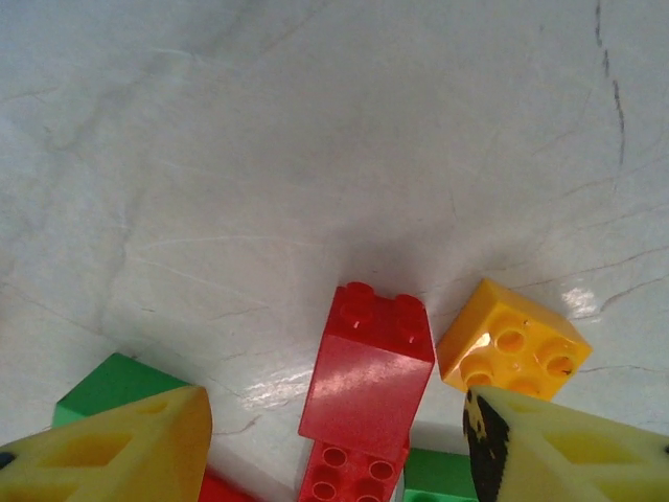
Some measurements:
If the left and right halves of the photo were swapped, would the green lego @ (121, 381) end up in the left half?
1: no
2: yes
1

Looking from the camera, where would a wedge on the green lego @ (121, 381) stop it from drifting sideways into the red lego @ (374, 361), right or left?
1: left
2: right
2

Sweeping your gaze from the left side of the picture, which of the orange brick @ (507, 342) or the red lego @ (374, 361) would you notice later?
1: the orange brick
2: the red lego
1

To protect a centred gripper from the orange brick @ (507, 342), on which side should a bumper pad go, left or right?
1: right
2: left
1

